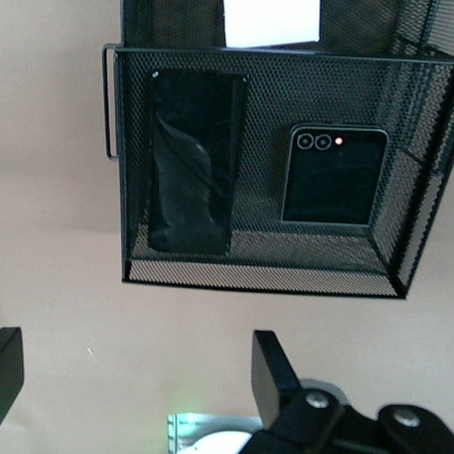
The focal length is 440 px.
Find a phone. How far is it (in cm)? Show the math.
Pixel: (335, 163)
Edge pixels: (285, 171), (379, 177)
Apparent span = √((379 - 285)² + (177 - 171)²) = 94 px
Real span ≈ 7.3 cm
Depth = focal length · real span / apparent span = 440 · 7.3 / 94 = 34.2 cm
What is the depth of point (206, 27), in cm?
42.7
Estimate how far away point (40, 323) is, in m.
0.617
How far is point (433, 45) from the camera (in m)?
0.345
